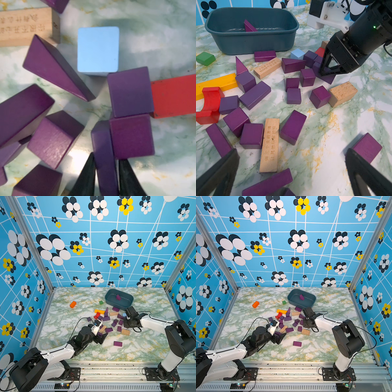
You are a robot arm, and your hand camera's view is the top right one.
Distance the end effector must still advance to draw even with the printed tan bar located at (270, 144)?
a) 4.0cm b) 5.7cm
b
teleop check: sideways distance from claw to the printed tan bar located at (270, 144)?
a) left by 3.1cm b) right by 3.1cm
a
